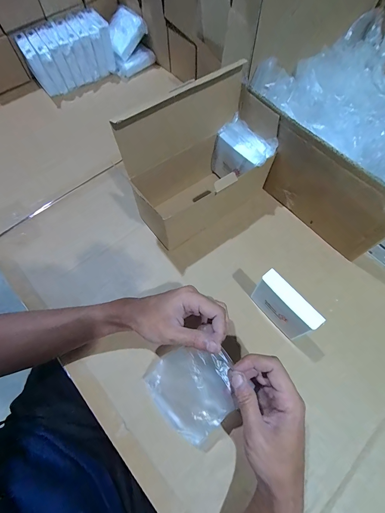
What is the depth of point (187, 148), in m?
0.348
